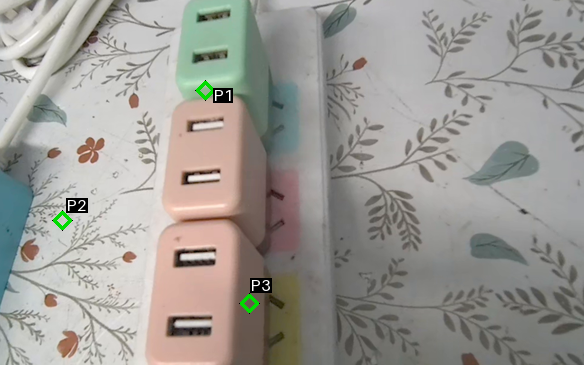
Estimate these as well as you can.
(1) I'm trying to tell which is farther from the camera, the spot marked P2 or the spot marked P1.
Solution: the spot marked P2
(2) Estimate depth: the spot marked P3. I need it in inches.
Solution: 4.5 in
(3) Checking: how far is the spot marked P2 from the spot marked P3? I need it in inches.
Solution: 5.9 in
